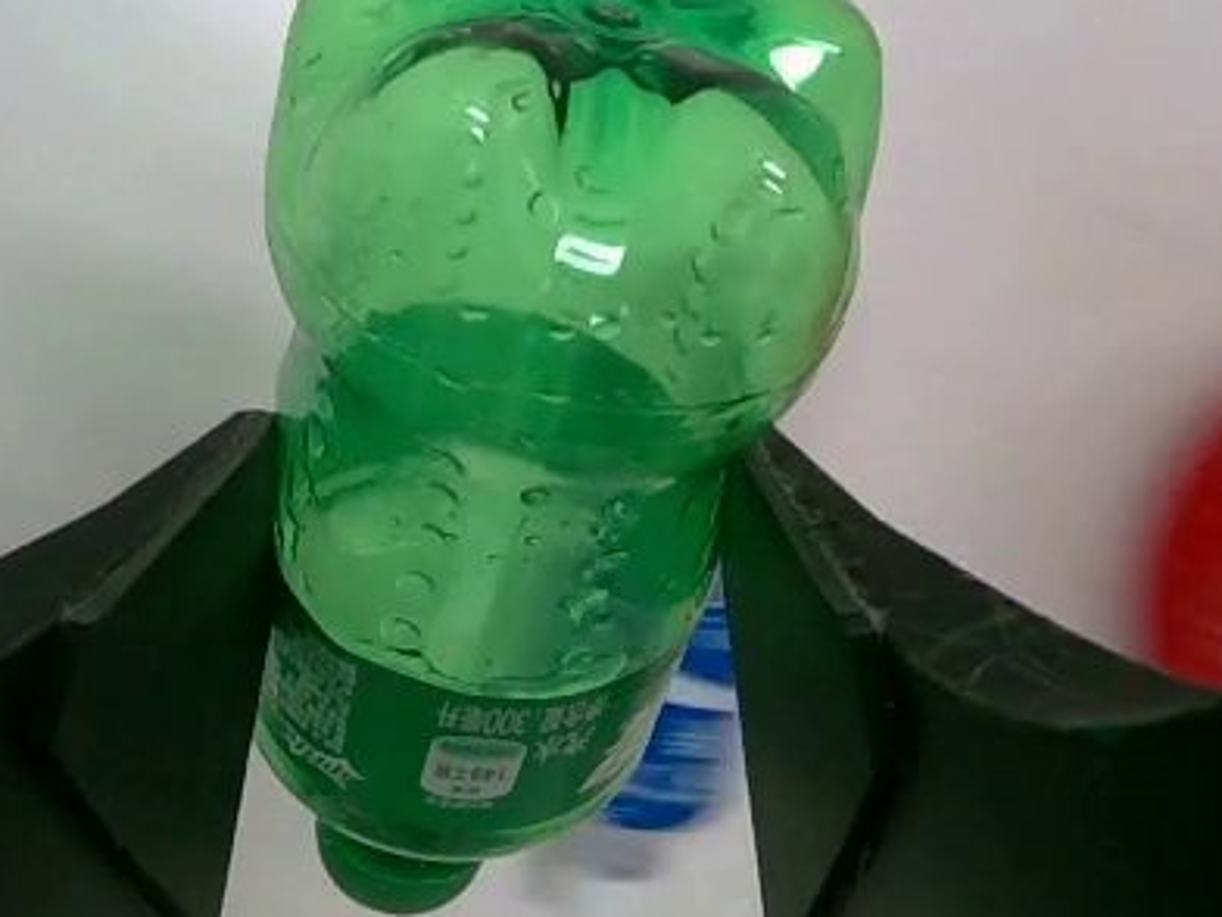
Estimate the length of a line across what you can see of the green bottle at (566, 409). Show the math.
True span ≈ 5.2 cm
Endpoints: (284, 365), (758, 439)
Span in pixels = √((758 − 284)² + (439 − 365)²) = 480 px
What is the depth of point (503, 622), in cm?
12.6
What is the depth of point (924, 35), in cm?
41.0
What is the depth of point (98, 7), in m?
0.347
